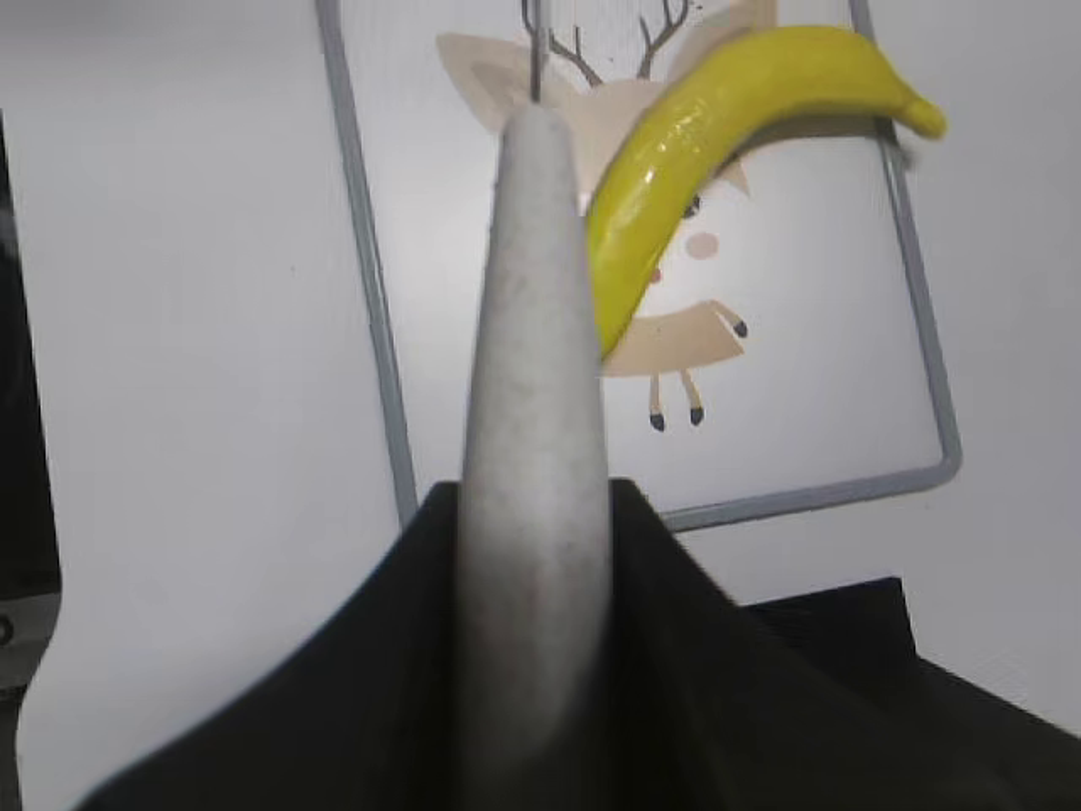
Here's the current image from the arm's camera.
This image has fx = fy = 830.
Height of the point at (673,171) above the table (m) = 0.034
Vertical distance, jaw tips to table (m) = 0.205
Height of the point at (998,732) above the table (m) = 0.082
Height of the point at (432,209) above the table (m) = 0.000
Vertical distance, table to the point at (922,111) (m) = 0.019
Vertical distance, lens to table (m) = 0.328
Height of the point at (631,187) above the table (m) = 0.033
